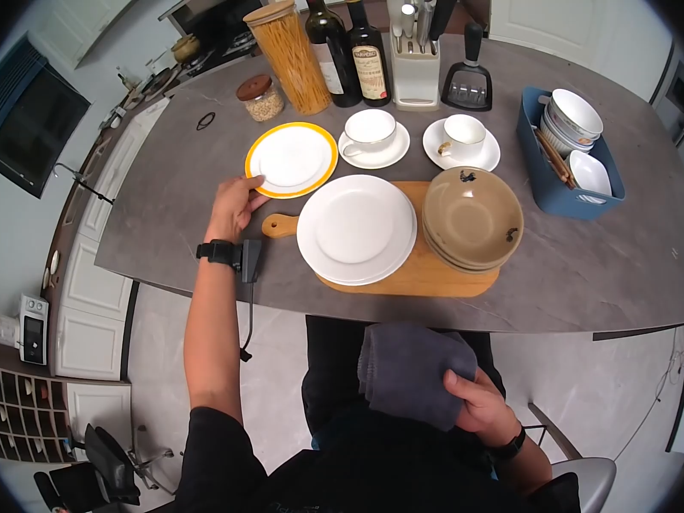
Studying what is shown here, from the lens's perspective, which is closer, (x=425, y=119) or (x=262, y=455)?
(x=425, y=119)

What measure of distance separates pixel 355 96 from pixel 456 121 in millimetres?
239

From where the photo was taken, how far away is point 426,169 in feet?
1.441

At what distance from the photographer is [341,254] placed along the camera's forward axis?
0.379 metres

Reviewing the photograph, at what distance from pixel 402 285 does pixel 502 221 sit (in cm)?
16.5

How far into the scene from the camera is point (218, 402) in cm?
28.9

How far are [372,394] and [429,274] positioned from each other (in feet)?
0.594

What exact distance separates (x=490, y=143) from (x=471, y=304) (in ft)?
0.969

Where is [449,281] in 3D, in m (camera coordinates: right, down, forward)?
(0.152, 0.035, 0.349)

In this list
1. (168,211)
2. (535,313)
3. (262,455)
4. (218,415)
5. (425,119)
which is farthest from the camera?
(262,455)

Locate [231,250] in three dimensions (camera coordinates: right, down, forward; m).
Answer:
(-0.167, -0.010, 0.377)

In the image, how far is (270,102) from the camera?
0.527 m

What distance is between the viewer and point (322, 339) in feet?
1.989

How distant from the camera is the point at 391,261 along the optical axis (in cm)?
36.0

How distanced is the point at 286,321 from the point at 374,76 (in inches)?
43.82

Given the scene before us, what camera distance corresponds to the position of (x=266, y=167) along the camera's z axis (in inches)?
18.87

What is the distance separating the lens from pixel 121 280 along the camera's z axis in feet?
4.863

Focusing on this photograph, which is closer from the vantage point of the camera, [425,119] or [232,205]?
[232,205]

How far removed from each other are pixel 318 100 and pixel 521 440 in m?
0.748

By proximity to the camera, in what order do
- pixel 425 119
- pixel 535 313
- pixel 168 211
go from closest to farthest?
1. pixel 535 313
2. pixel 425 119
3. pixel 168 211

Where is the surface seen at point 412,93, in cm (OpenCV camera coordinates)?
(14.8, -34.0, 46.1)

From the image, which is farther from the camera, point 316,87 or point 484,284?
point 316,87

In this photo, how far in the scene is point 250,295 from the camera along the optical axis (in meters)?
0.417
